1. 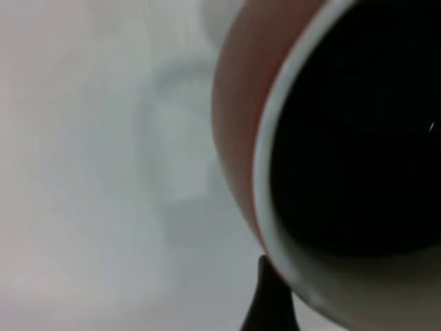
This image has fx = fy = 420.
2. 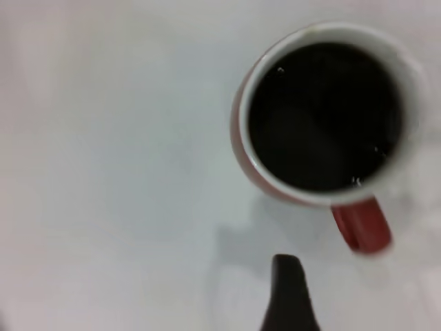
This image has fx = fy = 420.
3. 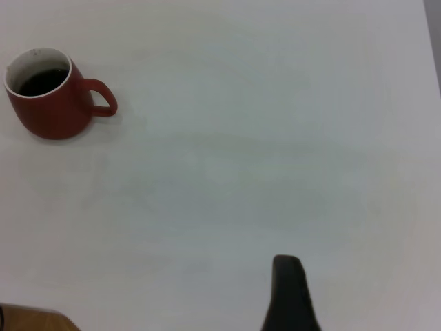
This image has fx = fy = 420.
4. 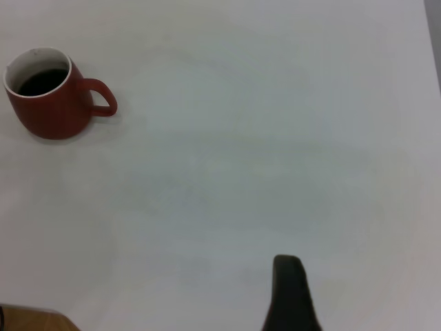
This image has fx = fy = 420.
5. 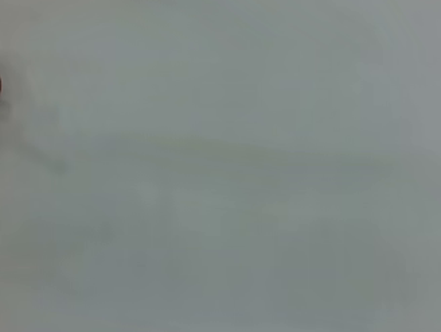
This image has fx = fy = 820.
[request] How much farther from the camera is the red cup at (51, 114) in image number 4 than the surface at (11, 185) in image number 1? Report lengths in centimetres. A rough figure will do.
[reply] 32 centimetres
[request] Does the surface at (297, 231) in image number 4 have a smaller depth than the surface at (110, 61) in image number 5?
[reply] yes
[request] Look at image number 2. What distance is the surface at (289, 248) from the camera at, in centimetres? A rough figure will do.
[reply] approx. 30 centimetres
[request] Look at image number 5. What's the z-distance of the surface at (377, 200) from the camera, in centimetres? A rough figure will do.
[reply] approx. 55 centimetres
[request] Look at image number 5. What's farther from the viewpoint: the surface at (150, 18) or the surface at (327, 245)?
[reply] the surface at (150, 18)
